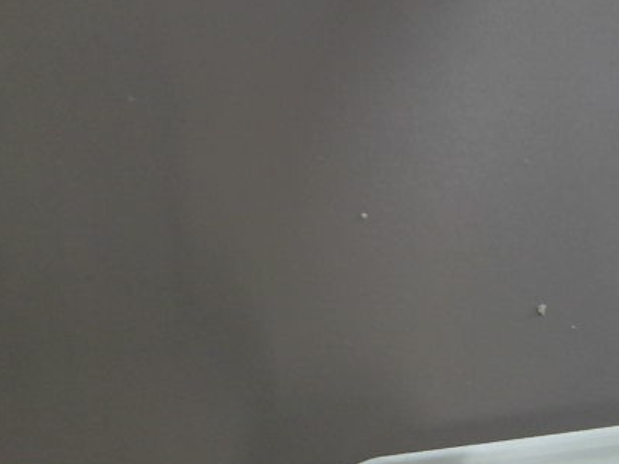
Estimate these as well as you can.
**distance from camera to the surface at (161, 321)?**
26.8 cm.

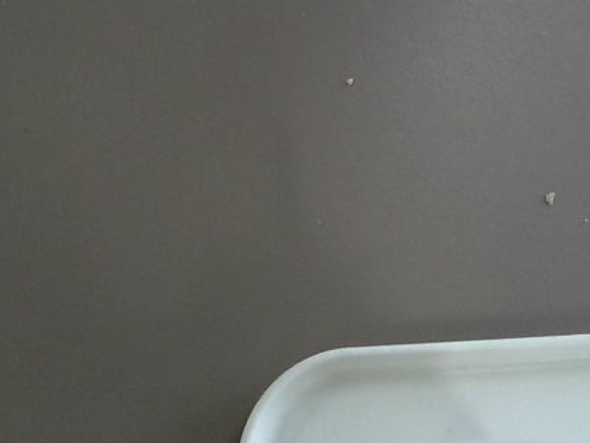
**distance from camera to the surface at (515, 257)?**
22.5 cm.

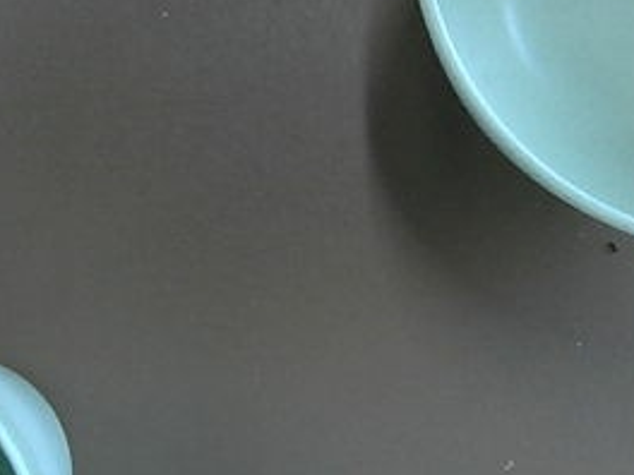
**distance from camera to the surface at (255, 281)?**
27.3 cm.

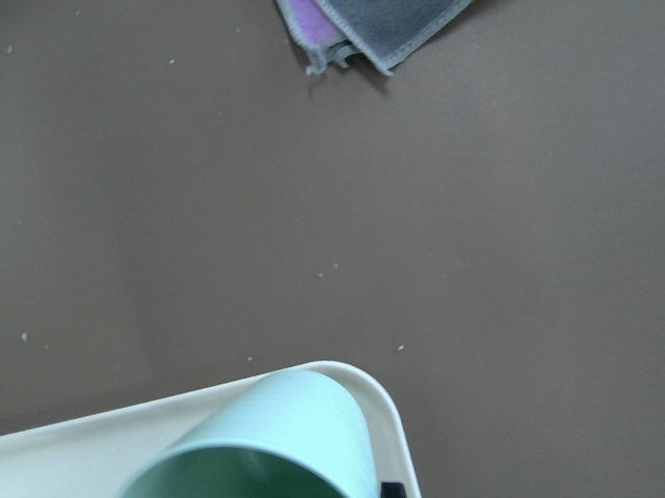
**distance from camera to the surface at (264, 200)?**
25.5 cm.

